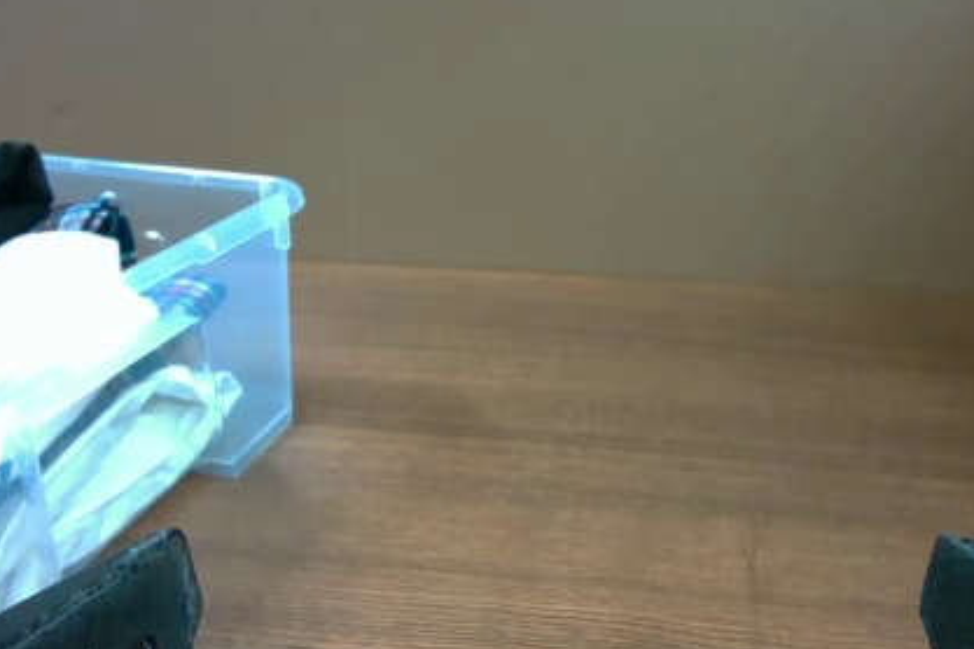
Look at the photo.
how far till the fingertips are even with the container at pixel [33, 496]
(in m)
roughly 0.156 m

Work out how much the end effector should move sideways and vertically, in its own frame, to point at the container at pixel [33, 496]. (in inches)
left: 8.3 in / down: 4.7 in

